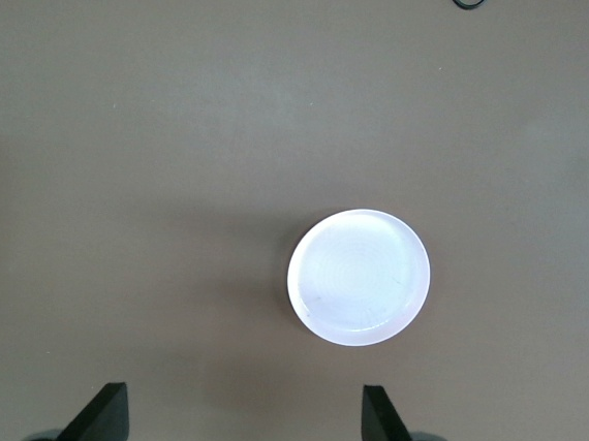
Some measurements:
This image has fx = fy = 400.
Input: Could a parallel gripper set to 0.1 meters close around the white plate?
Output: no
